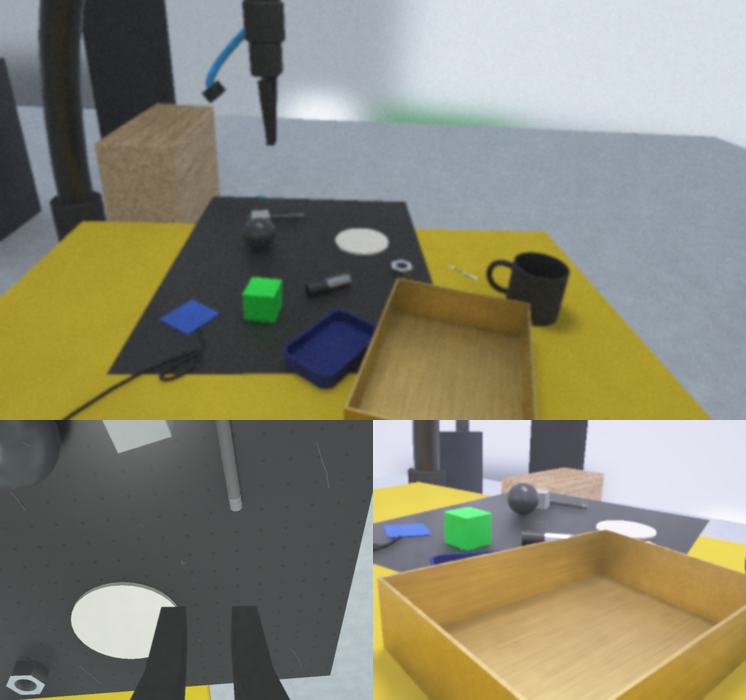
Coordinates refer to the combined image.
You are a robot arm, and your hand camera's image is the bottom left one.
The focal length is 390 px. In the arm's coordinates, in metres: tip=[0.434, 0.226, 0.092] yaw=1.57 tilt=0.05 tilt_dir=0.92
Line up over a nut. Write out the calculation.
Nut: pixel (29, 673)
Where the gripper would land: (197, 428)
Offset right in the picture ≈ -0.167 m
Offset up in the picture ≈ -0.226 m
Picture right, in the arm's axes = (cos(yaw), sin(yaw)) = (cos(1.57), sin(1.57)) = (0.001, 1.000)
Picture up, in the arm's axes = (-sin(yaw), cos(yaw)) = (-1.000, 0.001)
Move = offset right · picture right + offset up · picture up = -0.167 · (0.001, 1.000) + (-0.226) · (-1.000, 0.001) = (0.226, -0.167) m
Target = tip + move = (0.434, 0.226) + (0.226, -0.167) = (0.660, 0.059) m
Distance to move = √(0.226² + (-0.167)²) = 0.281 m
Lined up already (within 0.02 m)? 0.281 ≥ 0.02, so no
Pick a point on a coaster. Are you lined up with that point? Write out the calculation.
Coaster: pixel (119, 618)
Where the gripper would land: (197, 428)
Offset right in the picture ≈ -0.074 m
Offset up in the picture ≈ -0.167 m
Picture right, in the arm's axes = (cos(yaw), sin(yaw)) = (cos(1.57), sin(1.57)) = (0.001, 1.000)
Picture up, in the arm's axes = (-sin(yaw), cos(yaw)) = (-1.000, 0.001)
Move = offset right · picture right + offset up · picture up = -0.074 · (0.001, 1.000) + (-0.167) · (-1.000, 0.001) = (0.167, -0.074) m
Target = tip + move = (0.434, 0.226) + (0.167, -0.074) = (0.601, 0.152) m
Distance to move = √(0.167² + (-0.074)²) = 0.183 m
Lined up (within 0.02 m)? 0.183 ≥ 0.02, so no
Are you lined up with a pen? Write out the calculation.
Pen: pixel (229, 463)
Where the gripper would land: (197, 428)
Offset right in the picture ≈ 0.019 m
Offset up in the picture ≈ -0.021 m
Picture right, in the arm's axes = (cos(yaw), sin(yaw)) = (cos(1.57), sin(1.57)) = (0.001, 1.000)
Picture up, in the arm's axes = (-sin(yaw), cos(yaw)) = (-1.000, 0.001)
Move = offset right · picture right + offset up · picture up = 0.019 · (0.001, 1.000) + (-0.021) · (-1.000, 0.001) = (0.021, 0.019) m
Target = tip + move = (0.434, 0.226) + (0.021, 0.019) = (0.455, 0.245) m
Distance to move = √(0.021² + 0.019²) = 0.028 m
Lined up (within 0.02 m)? 0.028 ≥ 0.02, so no
